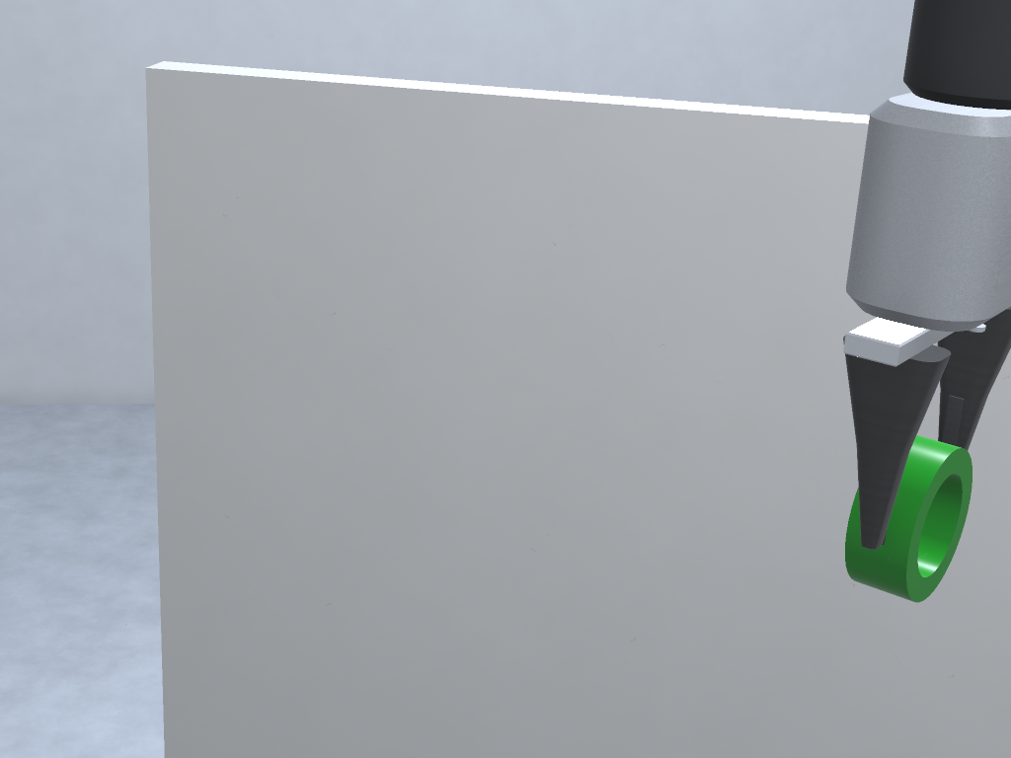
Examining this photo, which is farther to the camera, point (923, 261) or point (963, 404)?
point (963, 404)

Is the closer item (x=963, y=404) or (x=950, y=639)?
(x=963, y=404)

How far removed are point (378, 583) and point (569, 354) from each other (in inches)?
5.28

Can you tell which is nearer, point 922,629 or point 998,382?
point 998,382

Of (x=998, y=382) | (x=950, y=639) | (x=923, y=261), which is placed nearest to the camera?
(x=923, y=261)

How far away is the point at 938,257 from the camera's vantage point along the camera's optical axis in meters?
0.376

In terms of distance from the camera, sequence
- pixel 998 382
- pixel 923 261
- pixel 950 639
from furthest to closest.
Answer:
pixel 950 639, pixel 998 382, pixel 923 261

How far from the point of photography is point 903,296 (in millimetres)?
384

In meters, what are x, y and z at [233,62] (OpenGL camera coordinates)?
(-0.500, 0.582, -2.702)

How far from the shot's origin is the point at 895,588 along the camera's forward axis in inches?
16.77

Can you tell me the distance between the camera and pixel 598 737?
0.641m

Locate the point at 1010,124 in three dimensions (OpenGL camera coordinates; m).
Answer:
(0.127, 0.064, -0.368)

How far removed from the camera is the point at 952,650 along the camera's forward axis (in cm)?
60.5

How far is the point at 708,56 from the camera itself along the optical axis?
9.316ft

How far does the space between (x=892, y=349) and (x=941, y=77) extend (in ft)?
0.236

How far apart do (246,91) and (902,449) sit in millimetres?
297

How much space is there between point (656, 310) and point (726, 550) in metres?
0.107

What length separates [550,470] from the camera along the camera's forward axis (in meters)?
0.602

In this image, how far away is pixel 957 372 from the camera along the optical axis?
0.444m

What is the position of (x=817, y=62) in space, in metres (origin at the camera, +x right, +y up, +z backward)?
(0.612, 0.620, -2.878)

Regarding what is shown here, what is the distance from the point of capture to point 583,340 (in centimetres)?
58.1

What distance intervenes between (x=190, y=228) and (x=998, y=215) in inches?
13.02

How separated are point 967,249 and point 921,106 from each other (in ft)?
0.127
